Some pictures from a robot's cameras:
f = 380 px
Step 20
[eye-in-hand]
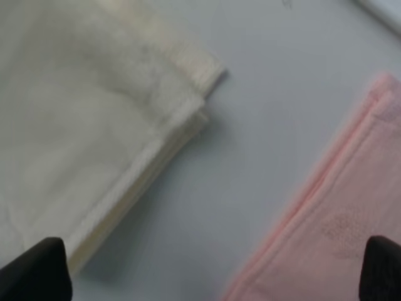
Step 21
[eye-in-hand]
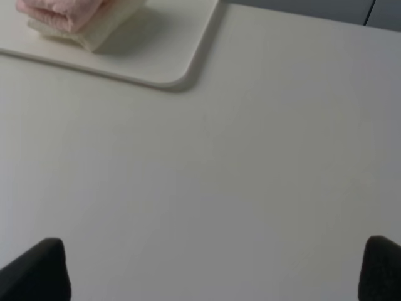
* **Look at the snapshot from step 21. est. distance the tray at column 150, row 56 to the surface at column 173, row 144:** 155 millimeters
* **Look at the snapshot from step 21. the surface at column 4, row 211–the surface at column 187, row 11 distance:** 385 millimeters
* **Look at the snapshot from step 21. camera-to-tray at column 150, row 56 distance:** 532 millimeters
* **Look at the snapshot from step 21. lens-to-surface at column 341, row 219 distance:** 403 millimeters
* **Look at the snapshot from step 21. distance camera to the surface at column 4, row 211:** 390 millimeters
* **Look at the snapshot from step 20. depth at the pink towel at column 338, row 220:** 205 millimeters
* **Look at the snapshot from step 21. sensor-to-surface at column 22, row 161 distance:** 423 millimeters
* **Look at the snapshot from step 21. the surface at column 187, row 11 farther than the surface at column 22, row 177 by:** 180 millimeters
